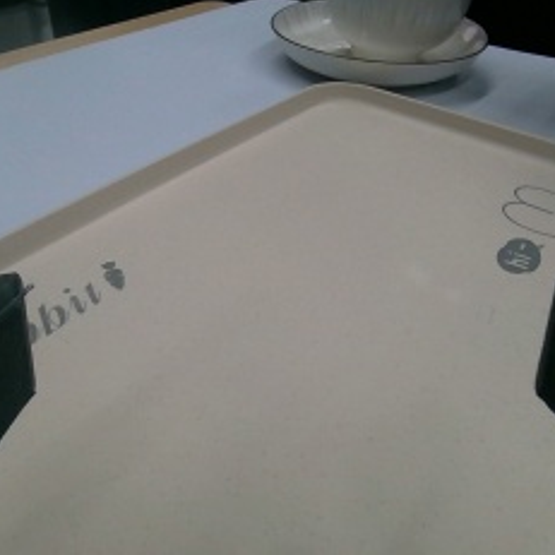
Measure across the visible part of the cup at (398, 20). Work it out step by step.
True size ~ 10.5 cm
Endpoints: (332, 20), (462, 20)
Size in the image = 462 - 332 = 130 px
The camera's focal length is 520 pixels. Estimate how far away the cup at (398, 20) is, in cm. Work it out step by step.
Depth = focal length * true size / size in the image = 520 * 10.5 / 130 = 42.0 cm
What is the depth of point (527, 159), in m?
0.342
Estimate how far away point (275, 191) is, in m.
0.304
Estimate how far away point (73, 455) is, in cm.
17.0
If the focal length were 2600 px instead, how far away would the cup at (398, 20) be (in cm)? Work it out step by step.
Depth = focal length * true size / size in the image = 2600 * 10.5 / 130 = 210.0 cm
